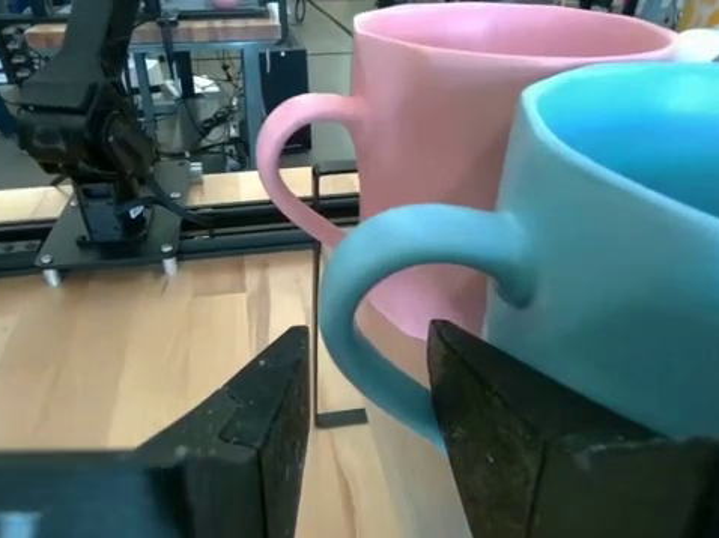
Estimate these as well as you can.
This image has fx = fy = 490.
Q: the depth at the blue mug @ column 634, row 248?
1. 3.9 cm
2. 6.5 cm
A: 2
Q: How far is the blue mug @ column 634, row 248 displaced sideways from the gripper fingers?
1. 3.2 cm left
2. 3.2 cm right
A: 2
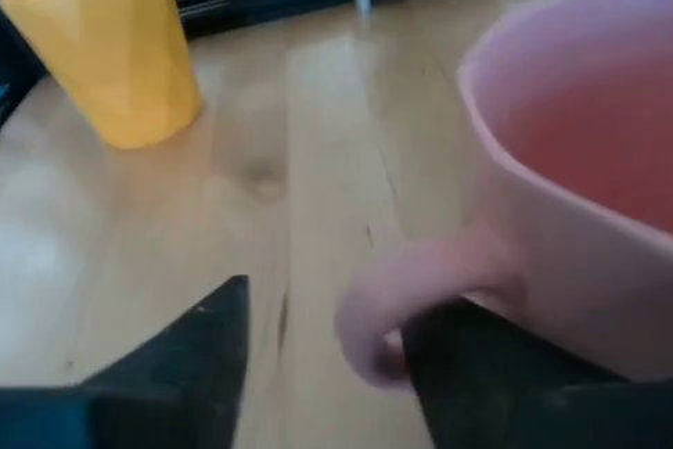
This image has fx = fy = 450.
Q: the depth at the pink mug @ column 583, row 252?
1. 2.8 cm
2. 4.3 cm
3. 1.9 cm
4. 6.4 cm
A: 4
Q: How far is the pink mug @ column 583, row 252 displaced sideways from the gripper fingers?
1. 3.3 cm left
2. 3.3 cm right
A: 2
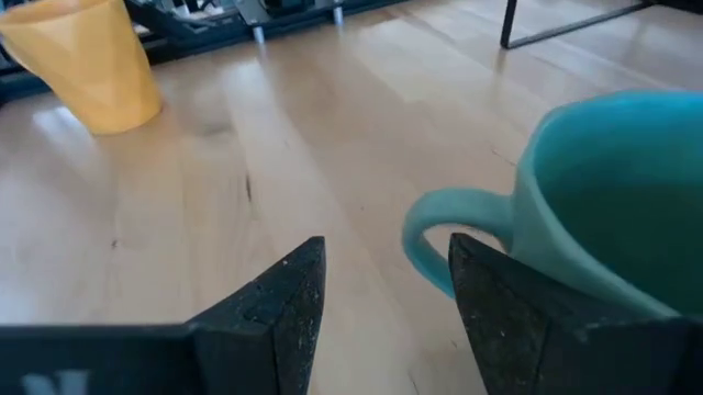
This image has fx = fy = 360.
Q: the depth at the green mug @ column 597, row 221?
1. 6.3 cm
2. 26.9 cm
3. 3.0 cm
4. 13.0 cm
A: 4
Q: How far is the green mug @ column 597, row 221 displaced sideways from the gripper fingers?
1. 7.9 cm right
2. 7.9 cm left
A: 1
